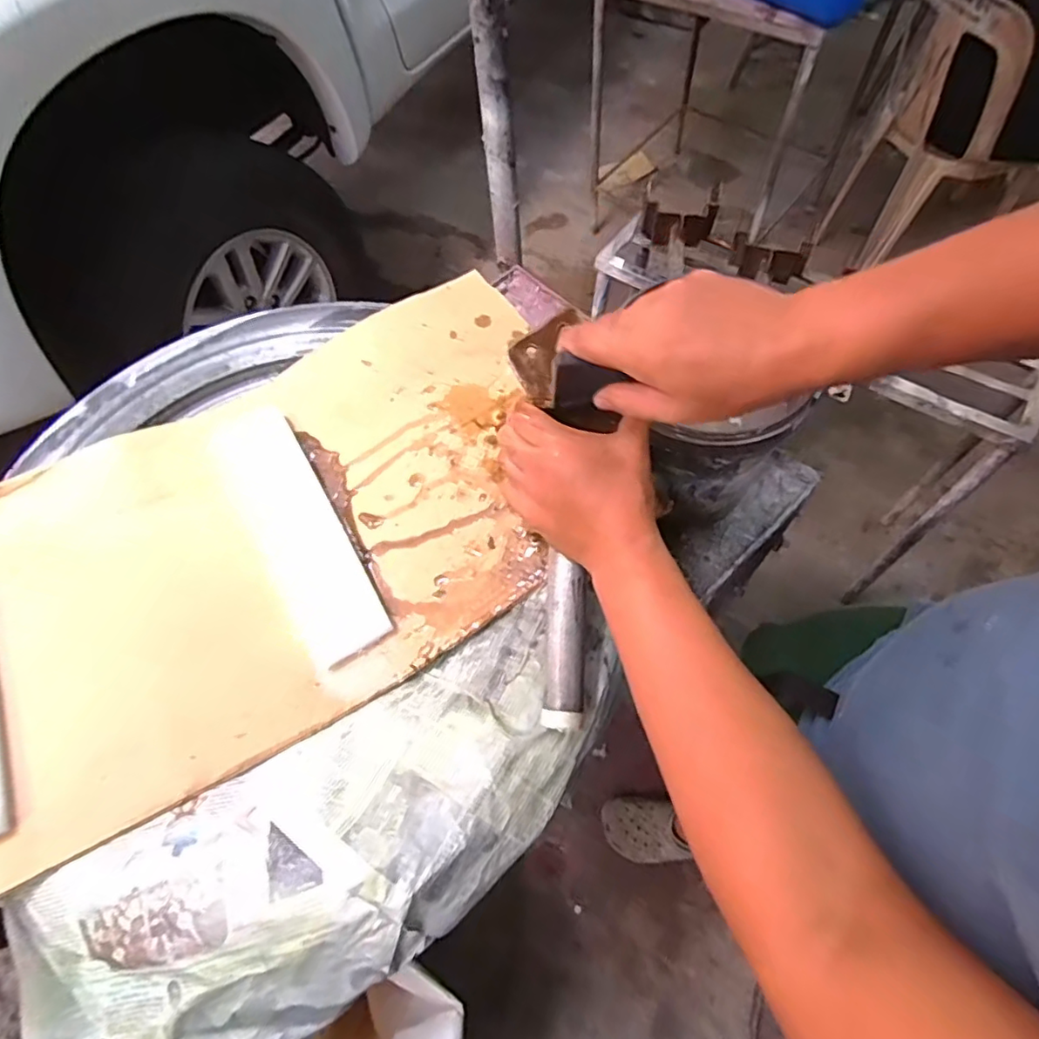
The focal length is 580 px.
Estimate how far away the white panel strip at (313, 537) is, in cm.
57.7
